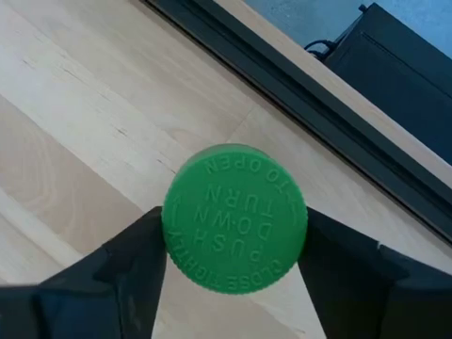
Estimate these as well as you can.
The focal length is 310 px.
Q: State the lateral offset of the green cap located at x=175, y=226 with respect to the gripper tips. (in m)
A: Left: 0.019 m.
